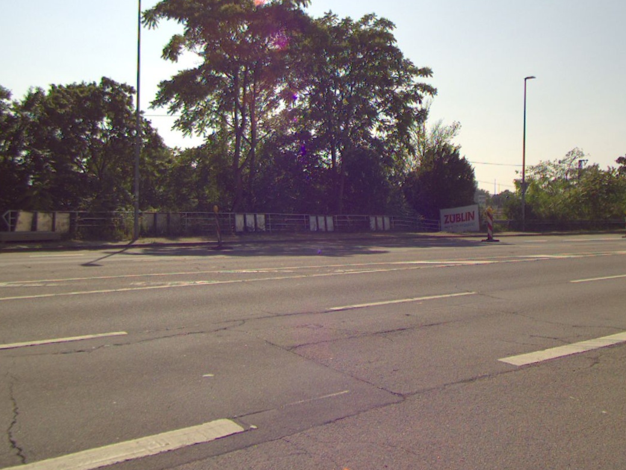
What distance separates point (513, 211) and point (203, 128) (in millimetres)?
21752

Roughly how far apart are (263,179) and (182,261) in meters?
18.1

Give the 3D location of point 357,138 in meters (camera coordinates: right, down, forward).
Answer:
(3.04, -6.25, 39.74)

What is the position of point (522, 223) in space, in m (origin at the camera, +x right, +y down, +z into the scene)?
(14.42, -0.76, 40.95)

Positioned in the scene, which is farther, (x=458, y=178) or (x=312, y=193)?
(x=458, y=178)

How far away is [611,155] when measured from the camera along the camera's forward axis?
58.8 metres

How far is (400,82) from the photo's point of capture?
119 ft

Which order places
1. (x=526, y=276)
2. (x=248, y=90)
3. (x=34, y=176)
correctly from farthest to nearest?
(x=248, y=90) → (x=34, y=176) → (x=526, y=276)

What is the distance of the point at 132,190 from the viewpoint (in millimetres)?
29597

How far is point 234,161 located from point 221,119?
6.38 meters

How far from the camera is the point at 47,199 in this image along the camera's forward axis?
75.9 ft

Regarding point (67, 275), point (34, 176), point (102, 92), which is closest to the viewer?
point (67, 275)

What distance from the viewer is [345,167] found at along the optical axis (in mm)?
39325

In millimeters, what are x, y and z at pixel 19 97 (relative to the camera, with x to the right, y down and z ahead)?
(-12120, -5468, 24147)

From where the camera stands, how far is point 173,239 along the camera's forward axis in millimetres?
23139

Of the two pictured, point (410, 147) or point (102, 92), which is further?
point (410, 147)

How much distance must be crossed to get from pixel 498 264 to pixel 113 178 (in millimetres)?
21167

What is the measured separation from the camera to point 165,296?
870 cm

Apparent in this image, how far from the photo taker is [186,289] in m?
9.17

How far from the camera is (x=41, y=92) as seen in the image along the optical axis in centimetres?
2463

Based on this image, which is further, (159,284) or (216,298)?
(159,284)

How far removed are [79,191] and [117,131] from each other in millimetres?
4270

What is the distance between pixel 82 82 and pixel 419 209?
23.8 metres
